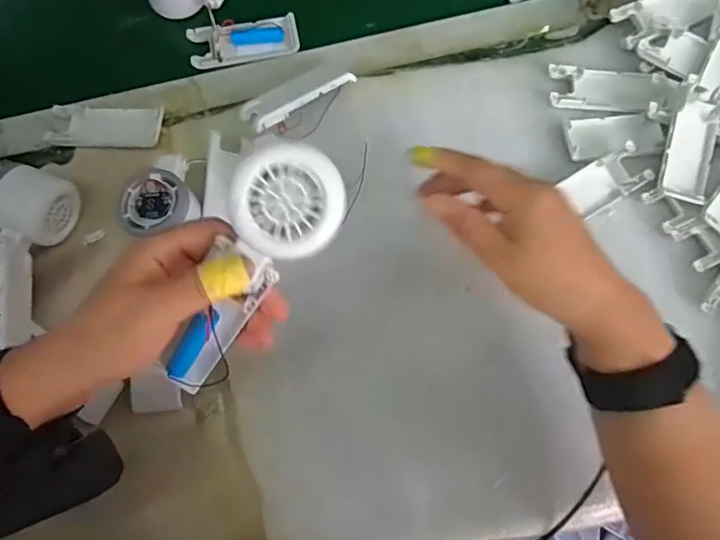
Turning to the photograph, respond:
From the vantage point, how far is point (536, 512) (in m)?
0.410

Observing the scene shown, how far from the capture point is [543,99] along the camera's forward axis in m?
0.491

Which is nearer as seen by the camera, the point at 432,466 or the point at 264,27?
the point at 432,466

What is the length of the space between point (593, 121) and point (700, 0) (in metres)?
0.153

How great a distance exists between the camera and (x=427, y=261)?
1.430 feet

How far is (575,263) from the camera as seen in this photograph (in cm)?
30.7

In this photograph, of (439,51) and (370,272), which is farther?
(439,51)

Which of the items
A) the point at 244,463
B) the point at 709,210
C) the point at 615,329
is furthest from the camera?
the point at 709,210

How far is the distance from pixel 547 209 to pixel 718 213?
0.245m

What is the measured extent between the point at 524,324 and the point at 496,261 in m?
0.132

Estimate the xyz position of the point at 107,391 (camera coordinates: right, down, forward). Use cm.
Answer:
(-20.0, 9.6, 39.3)

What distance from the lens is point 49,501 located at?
267 millimetres

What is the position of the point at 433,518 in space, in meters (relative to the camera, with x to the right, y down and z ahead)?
(0.053, 0.188, 0.407)

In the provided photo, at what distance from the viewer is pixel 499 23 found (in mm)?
511

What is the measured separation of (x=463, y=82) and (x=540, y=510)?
1.190ft

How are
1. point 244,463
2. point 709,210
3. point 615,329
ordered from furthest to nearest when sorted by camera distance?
point 709,210
point 244,463
point 615,329

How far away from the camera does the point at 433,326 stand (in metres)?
0.435

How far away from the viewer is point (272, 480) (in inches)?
15.70

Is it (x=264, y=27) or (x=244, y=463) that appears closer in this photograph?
(x=244, y=463)

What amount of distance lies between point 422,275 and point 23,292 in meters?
0.318

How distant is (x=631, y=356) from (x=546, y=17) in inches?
14.07

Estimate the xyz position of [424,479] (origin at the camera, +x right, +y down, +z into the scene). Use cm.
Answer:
(4.8, 16.2, 41.6)

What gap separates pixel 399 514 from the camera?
16.03 inches
